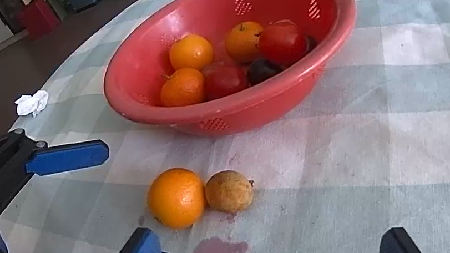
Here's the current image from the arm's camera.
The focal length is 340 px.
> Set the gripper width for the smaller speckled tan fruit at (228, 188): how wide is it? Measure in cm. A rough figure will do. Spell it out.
Three centimetres.
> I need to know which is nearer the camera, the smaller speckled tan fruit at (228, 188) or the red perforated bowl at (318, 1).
The smaller speckled tan fruit.
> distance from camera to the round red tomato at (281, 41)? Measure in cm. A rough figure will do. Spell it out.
Twenty-three centimetres.
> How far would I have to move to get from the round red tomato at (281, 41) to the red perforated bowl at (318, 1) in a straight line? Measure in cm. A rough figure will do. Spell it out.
Six centimetres.
